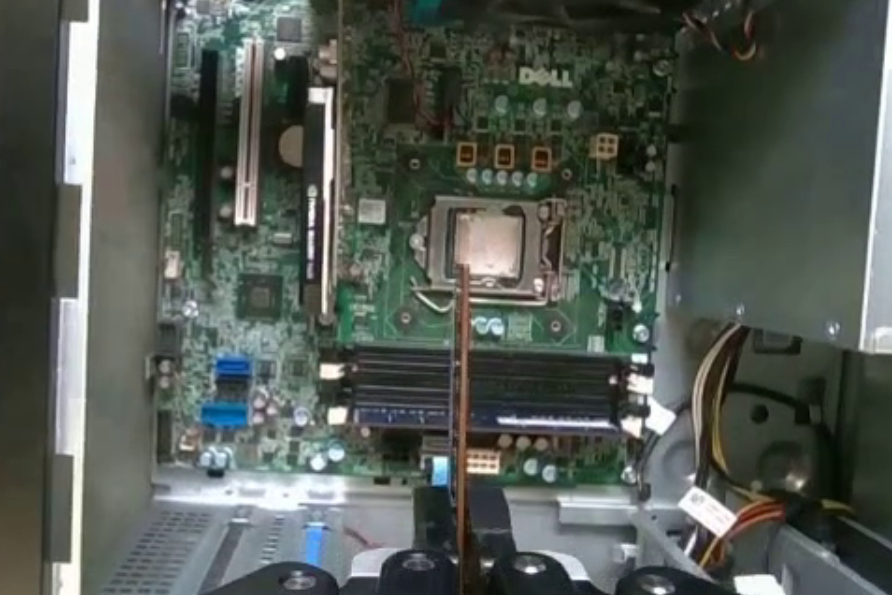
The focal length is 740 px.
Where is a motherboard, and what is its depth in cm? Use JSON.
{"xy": [356, 161], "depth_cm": 36.2}
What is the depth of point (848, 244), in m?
0.238
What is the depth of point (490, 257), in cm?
36.2
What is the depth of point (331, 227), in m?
0.299
